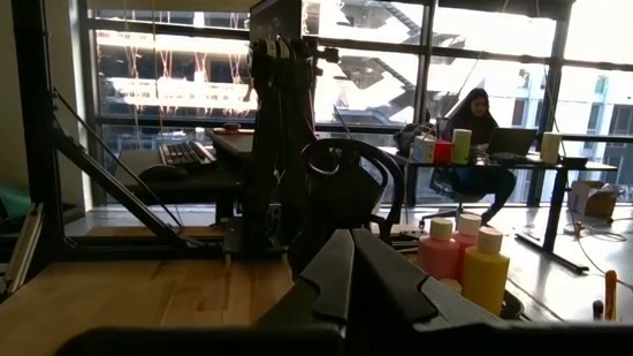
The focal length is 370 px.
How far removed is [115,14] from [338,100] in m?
2.115

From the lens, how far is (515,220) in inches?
143.68

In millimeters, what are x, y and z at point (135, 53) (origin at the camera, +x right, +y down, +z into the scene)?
(-1620, -1112, 3331)

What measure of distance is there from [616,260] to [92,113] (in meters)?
4.615

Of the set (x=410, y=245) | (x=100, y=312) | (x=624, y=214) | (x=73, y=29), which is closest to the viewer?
(x=100, y=312)

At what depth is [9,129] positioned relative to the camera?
3202mm

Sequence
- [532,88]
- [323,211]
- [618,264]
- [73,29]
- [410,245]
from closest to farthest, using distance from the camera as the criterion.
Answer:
[323,211], [410,245], [618,264], [73,29], [532,88]

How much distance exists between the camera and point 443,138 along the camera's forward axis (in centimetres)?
266.2

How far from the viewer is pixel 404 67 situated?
3608mm

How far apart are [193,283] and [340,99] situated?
3165 millimetres

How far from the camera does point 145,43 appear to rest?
130.65 inches

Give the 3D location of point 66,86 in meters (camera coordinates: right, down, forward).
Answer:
(-2.153, -0.782, 3.203)

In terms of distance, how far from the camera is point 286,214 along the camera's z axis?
39.1 cm

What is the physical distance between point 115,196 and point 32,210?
13.2cm

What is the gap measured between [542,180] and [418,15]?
7.045 feet

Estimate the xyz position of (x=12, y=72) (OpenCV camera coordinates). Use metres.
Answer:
(-2.549, -0.886, 3.118)

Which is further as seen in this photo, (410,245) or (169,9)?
(169,9)

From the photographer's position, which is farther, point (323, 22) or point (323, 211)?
point (323, 22)

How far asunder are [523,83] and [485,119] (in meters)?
1.442

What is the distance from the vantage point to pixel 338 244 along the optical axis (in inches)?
3.65

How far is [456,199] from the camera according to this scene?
3208 mm

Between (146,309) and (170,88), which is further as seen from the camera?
(170,88)

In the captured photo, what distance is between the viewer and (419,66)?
3627 mm
